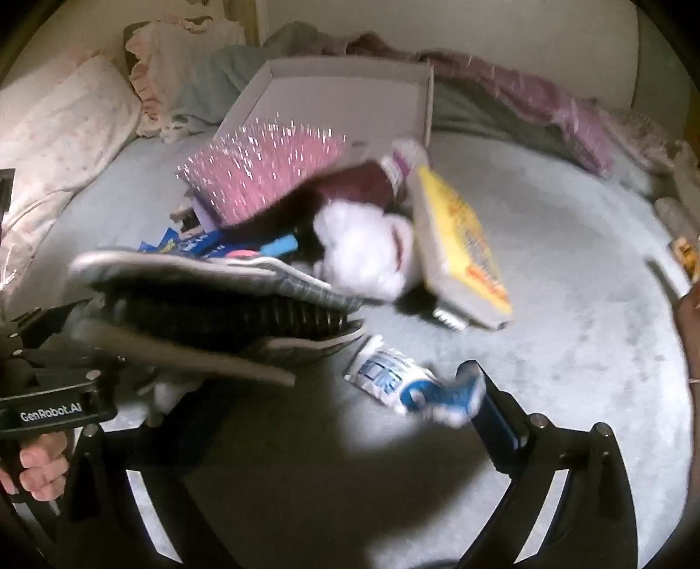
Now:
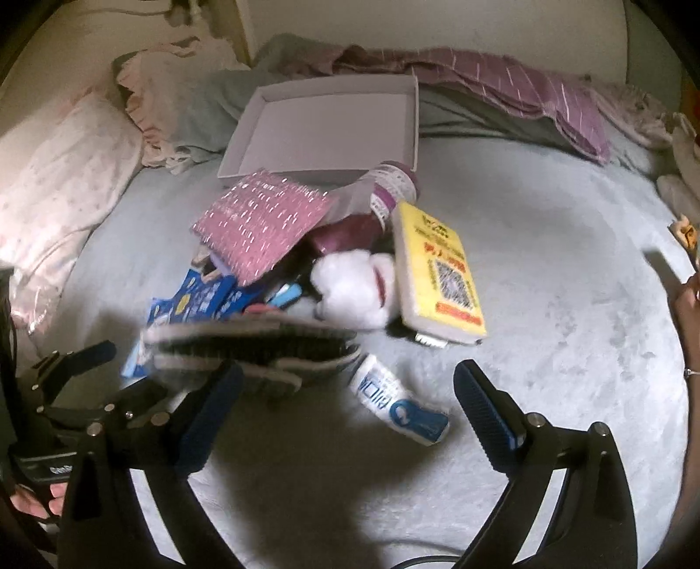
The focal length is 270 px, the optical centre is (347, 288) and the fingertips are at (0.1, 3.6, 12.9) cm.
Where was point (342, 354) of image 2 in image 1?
[342, 330]
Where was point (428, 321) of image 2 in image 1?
[457, 286]
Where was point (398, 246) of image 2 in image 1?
[417, 207]
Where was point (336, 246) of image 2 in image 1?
[345, 198]
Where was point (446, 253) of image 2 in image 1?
[469, 222]
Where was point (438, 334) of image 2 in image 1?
[463, 307]
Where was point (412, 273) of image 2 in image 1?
[438, 231]
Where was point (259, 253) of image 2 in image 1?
[255, 188]
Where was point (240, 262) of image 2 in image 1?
[230, 199]
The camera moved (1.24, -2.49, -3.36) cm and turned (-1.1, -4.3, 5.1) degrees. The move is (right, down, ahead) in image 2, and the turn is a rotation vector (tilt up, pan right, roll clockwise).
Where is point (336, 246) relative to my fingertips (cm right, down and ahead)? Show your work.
In image 1: (345, 198)
Lens distortion: small
Corrected for the turn = (345, 198) rotated by (1.1, 4.3, -5.1) degrees = (357, 192)
Parallax in y = 192 - 246 = -54 px
Pixels from centre = 192 - 288 = -96 px
Depth = (focal length · move down - pixels from centre · move ahead) / parallax = (270 · (-2.49) - (-96) · (-3.36)) / (-54) = (-672.3 - 322.56) / (-54) = -994.86 / (-54) = 18.4 cm
Right of the camera = (x - centre x) · depth / focal length = (336 - 347) · 18.4 / 270 = -0.7 cm
Down from the camera = (y - centre y) · depth / focal length = (246 - 288) · 18.4 / 270 = -2.9 cm
From the fingertips = (right, down, depth) - fingertips = (-0.7, -2.9, 18.4) - (0.1, 3.6, 12.9) = (-0.8, -6.5, 5.5) cm
Is that point where the fingertips would close? no
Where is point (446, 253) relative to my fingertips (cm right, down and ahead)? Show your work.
In image 1: (469, 222)
Lens distortion: too large to triangulate
Depth by eye ≈ 17.5 cm
Right of the camera ≈ 6.8 cm
Down from the camera ≈ -2.4 cm
From the fingertips = (right, down, depth) - fingertips = (6.8, -2.4, 17.5) - (0.1, 3.6, 12.9) = (6.7, -6.0, 4.6) cm
Is that point where the fingertips would close? no
